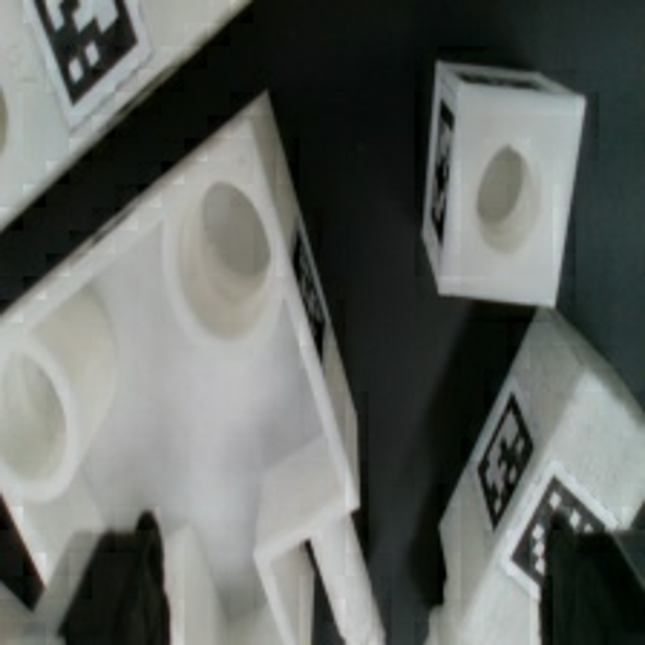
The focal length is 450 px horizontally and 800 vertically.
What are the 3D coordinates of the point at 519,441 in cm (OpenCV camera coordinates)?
(6.2, 2.2, 14.6)

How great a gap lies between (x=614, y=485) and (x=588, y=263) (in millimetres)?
42

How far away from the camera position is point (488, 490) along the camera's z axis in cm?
15.5

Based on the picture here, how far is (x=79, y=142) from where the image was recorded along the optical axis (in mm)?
117

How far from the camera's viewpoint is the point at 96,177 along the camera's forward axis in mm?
150

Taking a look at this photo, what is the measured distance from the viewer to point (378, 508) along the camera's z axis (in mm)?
176

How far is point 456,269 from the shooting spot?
0.121 metres

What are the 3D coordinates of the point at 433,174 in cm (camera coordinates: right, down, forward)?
(3.3, -2.5, 14.0)

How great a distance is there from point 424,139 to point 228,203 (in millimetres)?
64

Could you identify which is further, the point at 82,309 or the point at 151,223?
the point at 82,309

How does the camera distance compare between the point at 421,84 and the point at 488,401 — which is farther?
the point at 488,401

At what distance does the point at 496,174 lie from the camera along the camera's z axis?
4.93 inches

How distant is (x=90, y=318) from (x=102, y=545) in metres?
0.088

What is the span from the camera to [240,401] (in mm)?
165

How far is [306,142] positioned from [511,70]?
0.210 ft

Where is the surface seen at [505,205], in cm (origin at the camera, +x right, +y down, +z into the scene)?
(4.9, -1.7, 12.6)

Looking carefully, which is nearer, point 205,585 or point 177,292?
point 177,292

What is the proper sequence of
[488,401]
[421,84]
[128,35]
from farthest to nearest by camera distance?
1. [488,401]
2. [421,84]
3. [128,35]

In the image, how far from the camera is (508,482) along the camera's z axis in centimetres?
14.6

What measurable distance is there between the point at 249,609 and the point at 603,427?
132 mm

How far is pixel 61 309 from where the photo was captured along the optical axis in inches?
5.55

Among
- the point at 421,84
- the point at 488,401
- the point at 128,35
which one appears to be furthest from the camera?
the point at 488,401

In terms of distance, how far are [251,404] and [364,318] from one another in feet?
0.146
